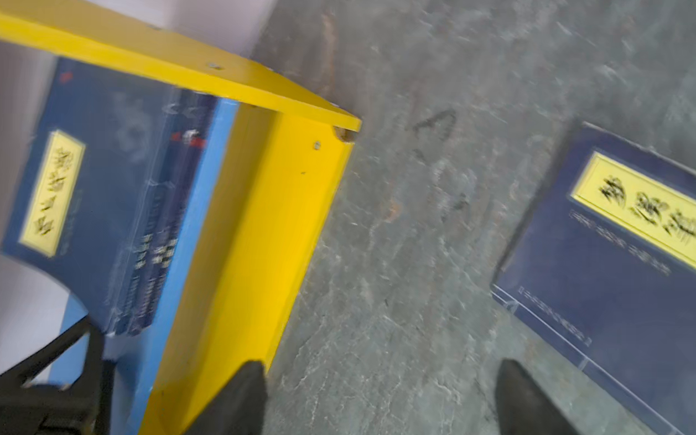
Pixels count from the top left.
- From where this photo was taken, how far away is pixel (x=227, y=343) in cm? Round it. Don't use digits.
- forty-six centimetres
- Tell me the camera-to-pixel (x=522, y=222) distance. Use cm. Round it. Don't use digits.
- twenty-six centimetres
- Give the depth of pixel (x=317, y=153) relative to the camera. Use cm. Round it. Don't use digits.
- thirty-seven centimetres
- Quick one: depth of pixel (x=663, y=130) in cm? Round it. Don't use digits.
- twenty centimetres
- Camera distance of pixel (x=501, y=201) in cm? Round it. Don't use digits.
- twenty-six centimetres
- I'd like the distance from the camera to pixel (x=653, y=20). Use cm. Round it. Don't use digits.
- twenty centimetres
